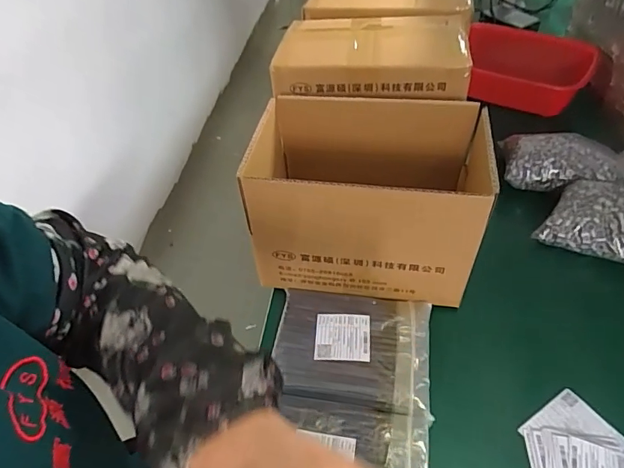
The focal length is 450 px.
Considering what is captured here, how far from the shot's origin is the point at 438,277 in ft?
1.761

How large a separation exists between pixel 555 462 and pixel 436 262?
0.227 meters

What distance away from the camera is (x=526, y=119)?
915 mm

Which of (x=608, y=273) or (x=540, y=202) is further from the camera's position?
(x=540, y=202)

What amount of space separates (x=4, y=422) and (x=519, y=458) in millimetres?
531

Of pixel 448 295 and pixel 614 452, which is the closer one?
pixel 614 452

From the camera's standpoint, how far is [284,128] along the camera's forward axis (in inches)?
25.35

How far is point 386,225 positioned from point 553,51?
0.760 m

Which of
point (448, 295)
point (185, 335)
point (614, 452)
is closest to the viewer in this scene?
point (185, 335)

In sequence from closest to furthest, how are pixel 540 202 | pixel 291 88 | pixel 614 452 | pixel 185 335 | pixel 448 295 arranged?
1. pixel 185 335
2. pixel 614 452
3. pixel 448 295
4. pixel 291 88
5. pixel 540 202

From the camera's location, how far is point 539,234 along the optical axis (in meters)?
0.646

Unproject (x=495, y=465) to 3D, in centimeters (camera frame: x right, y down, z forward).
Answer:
(21.7, 27.4, 53.2)

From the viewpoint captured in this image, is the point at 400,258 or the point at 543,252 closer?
the point at 400,258

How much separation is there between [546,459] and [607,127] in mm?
701

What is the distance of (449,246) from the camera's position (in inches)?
19.23

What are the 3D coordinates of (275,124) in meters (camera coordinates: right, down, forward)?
(-0.052, -0.156, 0.634)

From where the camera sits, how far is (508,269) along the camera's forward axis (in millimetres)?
669

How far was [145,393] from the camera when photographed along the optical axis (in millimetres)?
243

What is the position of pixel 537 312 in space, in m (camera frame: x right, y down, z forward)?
(0.317, 0.111, 0.634)

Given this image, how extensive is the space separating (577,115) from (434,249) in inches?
25.11

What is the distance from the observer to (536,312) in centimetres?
63.4

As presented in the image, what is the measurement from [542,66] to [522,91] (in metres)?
0.183

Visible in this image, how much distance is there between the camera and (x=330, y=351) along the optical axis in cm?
52.0
